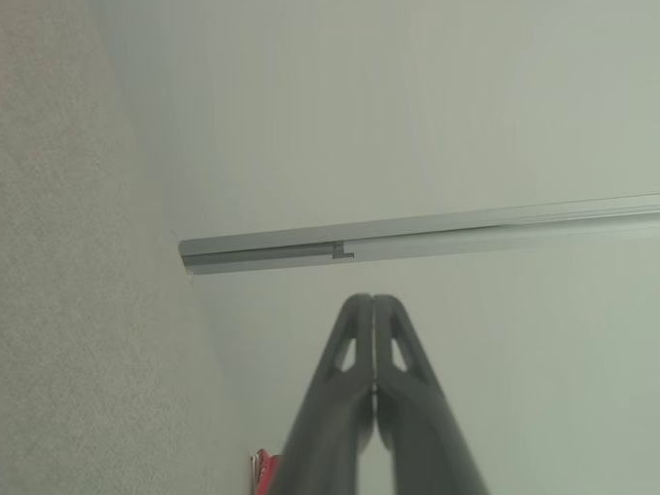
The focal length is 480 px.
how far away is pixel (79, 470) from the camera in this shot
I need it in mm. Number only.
246
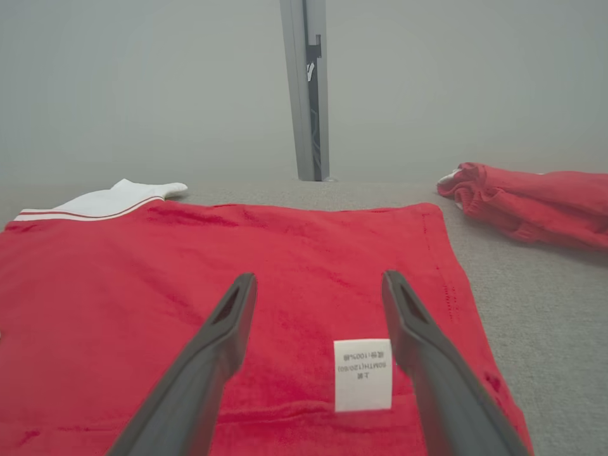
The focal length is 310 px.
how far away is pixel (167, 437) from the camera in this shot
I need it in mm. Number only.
55
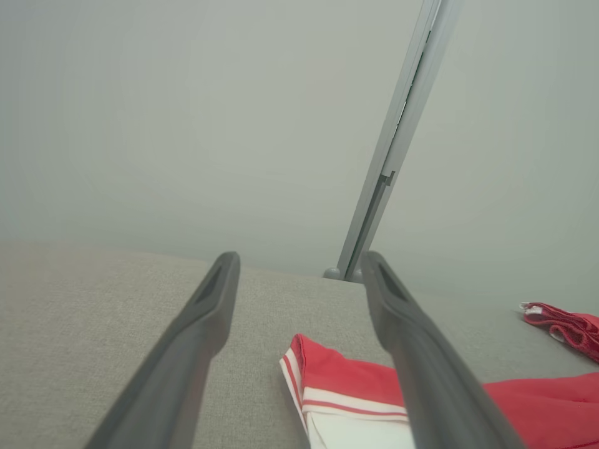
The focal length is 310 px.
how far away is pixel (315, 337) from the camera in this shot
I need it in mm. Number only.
314
